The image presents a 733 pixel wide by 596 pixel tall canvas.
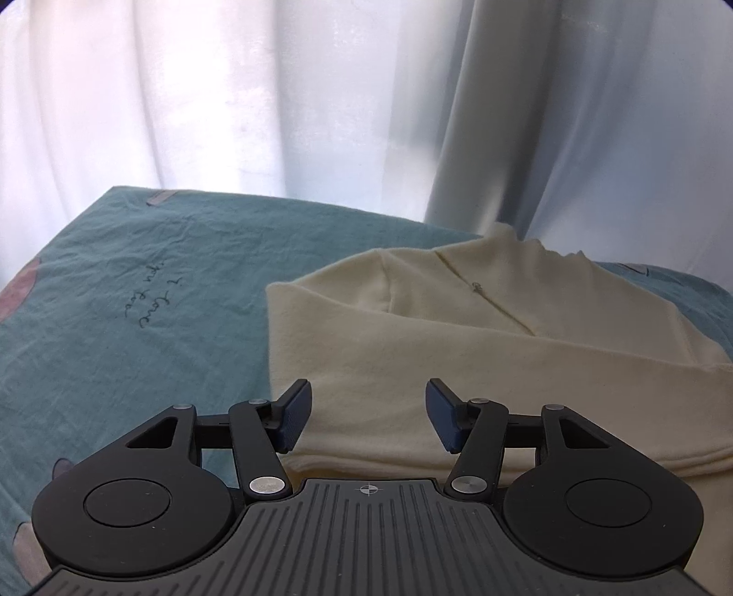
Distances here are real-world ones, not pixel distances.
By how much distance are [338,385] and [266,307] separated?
9.8 centimetres

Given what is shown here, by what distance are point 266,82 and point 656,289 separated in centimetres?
52.0

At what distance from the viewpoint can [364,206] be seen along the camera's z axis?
0.41 metres

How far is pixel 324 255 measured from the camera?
29.9 cm

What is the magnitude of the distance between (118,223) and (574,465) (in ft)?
1.55

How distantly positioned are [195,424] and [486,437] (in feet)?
0.26

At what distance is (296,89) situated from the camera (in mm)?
311

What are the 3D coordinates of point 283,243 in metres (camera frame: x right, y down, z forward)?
(-0.078, -0.057, 0.309)

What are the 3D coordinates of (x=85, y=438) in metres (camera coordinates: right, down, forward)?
(-0.189, 0.089, 0.159)

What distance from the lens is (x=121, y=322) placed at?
233 mm

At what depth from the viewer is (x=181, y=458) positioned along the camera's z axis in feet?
0.21

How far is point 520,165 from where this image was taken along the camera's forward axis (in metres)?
0.35

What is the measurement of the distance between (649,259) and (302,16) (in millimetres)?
573

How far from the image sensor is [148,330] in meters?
0.23

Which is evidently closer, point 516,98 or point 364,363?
point 364,363

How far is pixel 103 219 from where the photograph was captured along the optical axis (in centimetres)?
34.9

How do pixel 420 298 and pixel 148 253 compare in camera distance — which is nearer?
pixel 420 298

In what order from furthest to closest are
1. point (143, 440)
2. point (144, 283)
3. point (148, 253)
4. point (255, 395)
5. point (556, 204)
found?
1. point (556, 204)
2. point (148, 253)
3. point (144, 283)
4. point (255, 395)
5. point (143, 440)

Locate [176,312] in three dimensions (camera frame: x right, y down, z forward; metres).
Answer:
(-0.153, 0.006, 0.245)

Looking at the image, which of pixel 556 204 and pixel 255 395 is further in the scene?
pixel 556 204

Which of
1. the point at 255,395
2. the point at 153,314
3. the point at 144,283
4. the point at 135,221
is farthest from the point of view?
the point at 135,221

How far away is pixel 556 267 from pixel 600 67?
24.1 centimetres

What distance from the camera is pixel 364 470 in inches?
5.82
